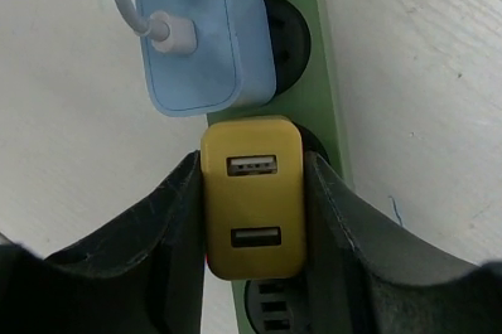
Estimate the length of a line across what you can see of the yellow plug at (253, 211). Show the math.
Actual size ≈ 4.0 cm
Edges: (250, 119), (256, 278)
Apparent size = sqrt((256 - 250)^2 + (278 - 119)^2) = 159 px
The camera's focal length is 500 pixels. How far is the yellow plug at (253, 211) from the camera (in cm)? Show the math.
Depth = focal length * actual size / apparent size = 500 * 4.0 / 159 = 12.6 cm
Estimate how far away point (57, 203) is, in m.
0.250
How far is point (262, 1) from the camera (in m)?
0.166
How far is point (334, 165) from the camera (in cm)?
17.5
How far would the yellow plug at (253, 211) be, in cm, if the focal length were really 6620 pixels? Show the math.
Depth = focal length * actual size / apparent size = 6620 * 4.0 / 159 = 166.5 cm
